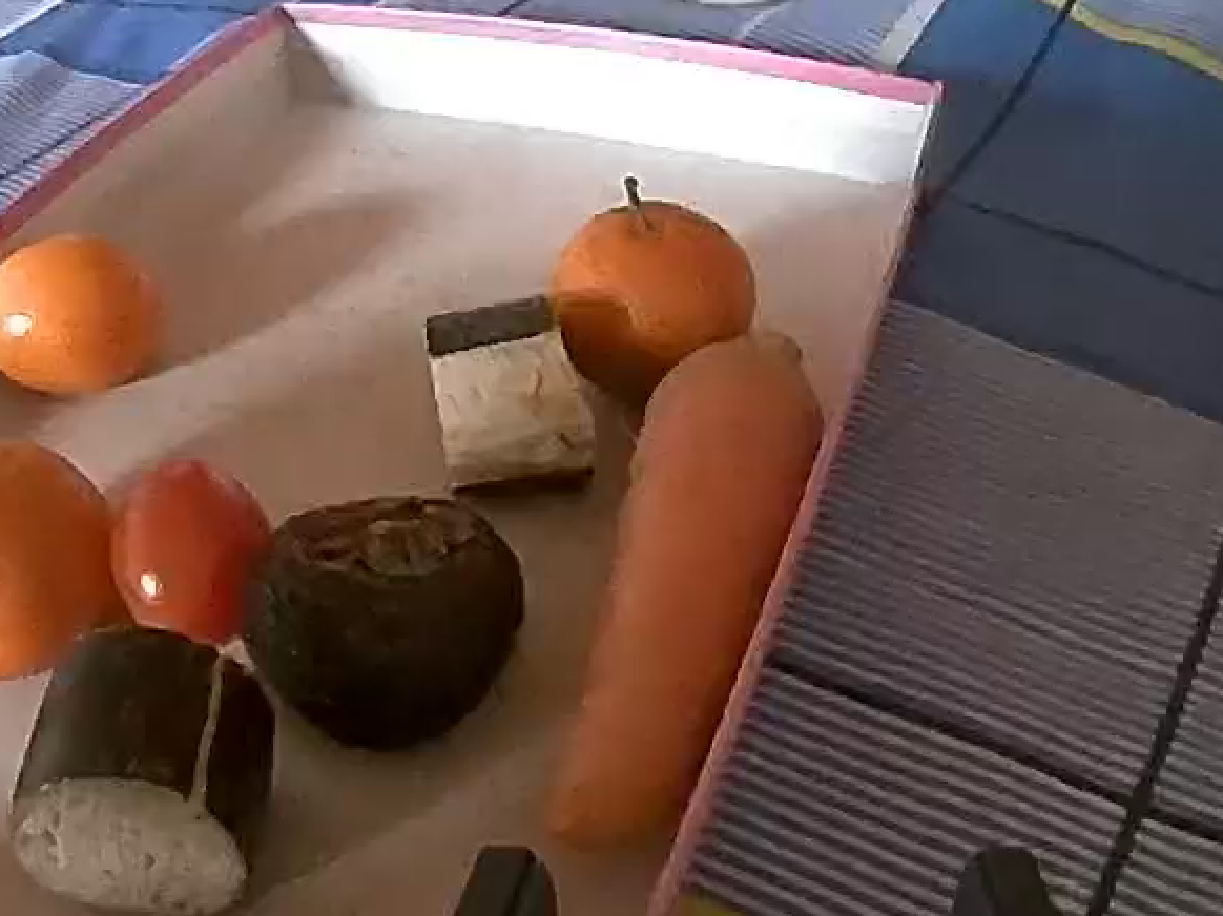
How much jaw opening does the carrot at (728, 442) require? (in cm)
Best guess: 2.2 centimeters.
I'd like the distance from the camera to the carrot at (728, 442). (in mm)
The carrot at (728, 442) sits about 198 millimeters away.
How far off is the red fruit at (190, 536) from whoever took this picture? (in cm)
The red fruit at (190, 536) sits about 18.4 centimeters away.
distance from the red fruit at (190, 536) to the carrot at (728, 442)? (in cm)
roughly 8.4 centimeters
